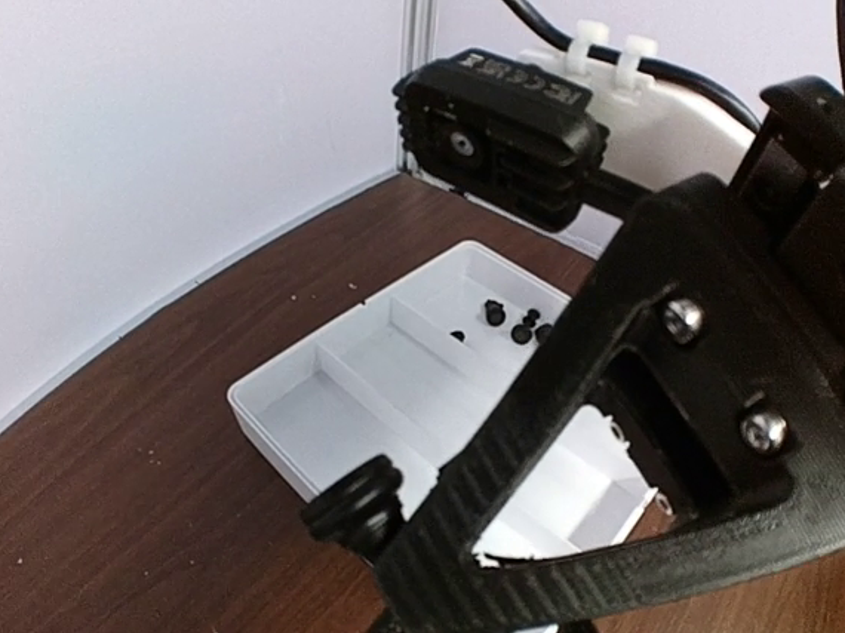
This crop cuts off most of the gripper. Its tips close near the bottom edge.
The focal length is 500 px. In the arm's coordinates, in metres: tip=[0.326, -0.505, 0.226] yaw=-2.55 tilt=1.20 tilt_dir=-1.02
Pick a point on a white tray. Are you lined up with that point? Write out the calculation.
White tray: pixel (381, 383)
Where the gripper would land if lowered vertically: (484, 627)
Gap right in the picture ≈ -0.062 m
Gap up in the picture ≈ 0.241 m
Picture right, in the arm's axes = (cos(yaw), sin(yaw)) = (cos(-2.55), sin(-2.55)) = (-0.830, -0.558)
Picture up, in the arm's axes = (-sin(yaw), cos(yaw)) = (0.558, -0.830)
Move = gap right * picture right + gap up * picture up = -0.062 * (-0.830, -0.558) + 0.241 * (0.558, -0.830) = (0.186, -0.165) m
Goal = tip + move = (0.326, -0.505) + (0.186, -0.165) = (0.512, -0.670) m
Length of the move = sqrt(0.186^2 + (-0.165)^2) = 0.249 m
Lined up (within 0.02 m)? 0.249 >= 0.02, so no
